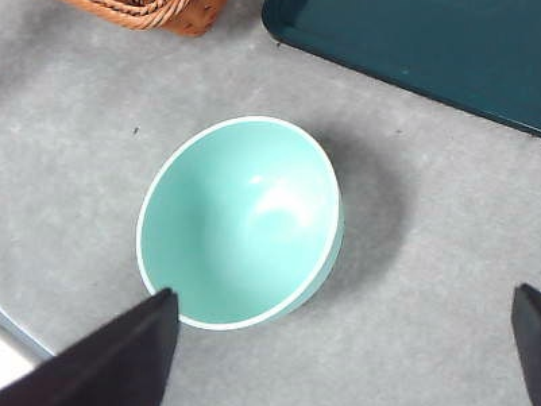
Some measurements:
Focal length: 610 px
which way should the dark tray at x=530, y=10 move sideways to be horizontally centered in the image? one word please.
left
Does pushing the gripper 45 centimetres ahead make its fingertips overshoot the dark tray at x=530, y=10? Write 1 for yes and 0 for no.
1
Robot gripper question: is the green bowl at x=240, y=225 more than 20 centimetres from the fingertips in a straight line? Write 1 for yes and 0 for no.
1
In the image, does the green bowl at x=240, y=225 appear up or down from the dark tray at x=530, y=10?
down
